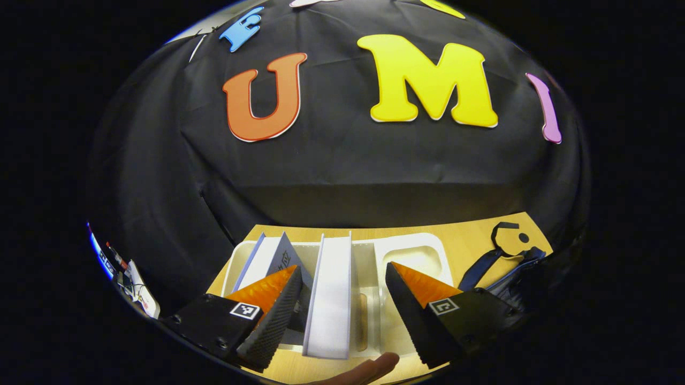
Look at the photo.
Estimate the distance between the camera and the spot at [211, 118]. Report lengths in millimeters. Digits only.
Answer: 388
Looking at this photo, what's the depth of the spot at [271, 260] (millimeters)? Digits only.
Answer: 159
For this image, determine the depth of the spot at [305, 267]. Report lengths in millimeters. Digits only.
Answer: 261
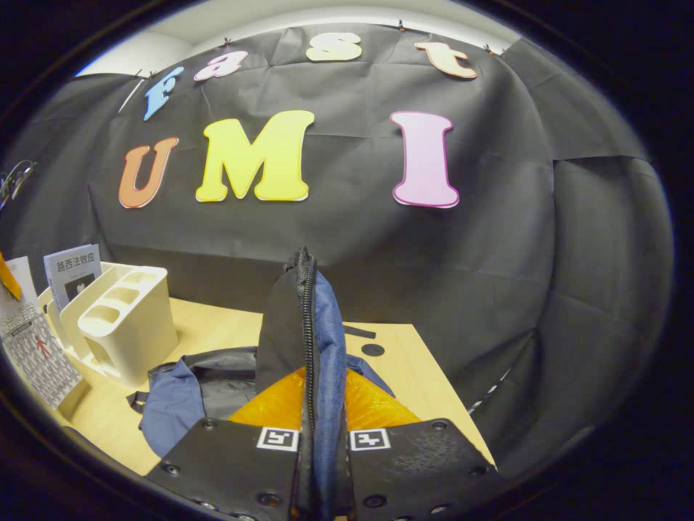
Estimate the distance between the camera and the spot at [510, 188]. Report lengths in millimeters. Digits only.
Answer: 510
Looking at this photo, what's the depth of the spot at [322, 353] (millimeters)? Digits only.
Answer: 120
For this image, determine the depth of the spot at [400, 134]. Report lengths in millimeters. Digits only.
Answer: 527
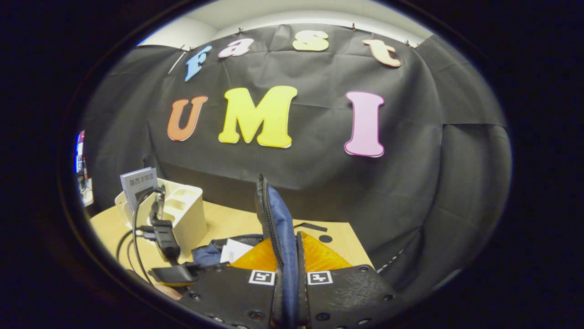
Estimate the distance between the camera and the spot at [367, 214]. Report lengths in millimeters. Digits only.
Answer: 593
Looking at this photo, what's the depth of the spot at [320, 207] (millimeters)? Digits only.
Answer: 639
For this image, determine the depth of the spot at [250, 223]. Report lengths in millimeters. Digits only.
Answer: 611
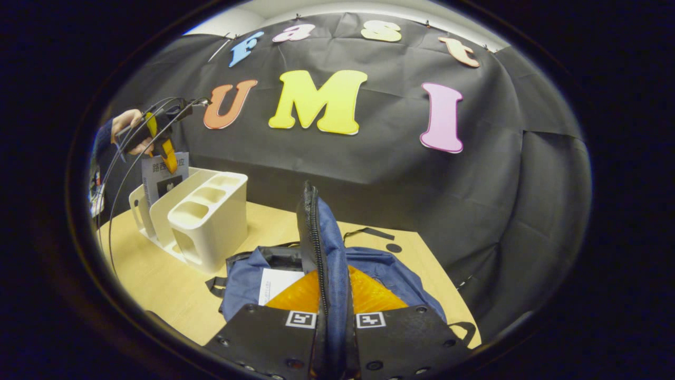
Estimate the distance between the camera and the spot at [381, 81]. Report lengths in millimeters. Digits only.
Answer: 464
Looking at this photo, what's the depth of the spot at [380, 138] (millimeters)? Digits only.
Answer: 525
For this image, determine the depth of the spot at [207, 286]. Report lengths in millimeters. Digits only.
Answer: 242
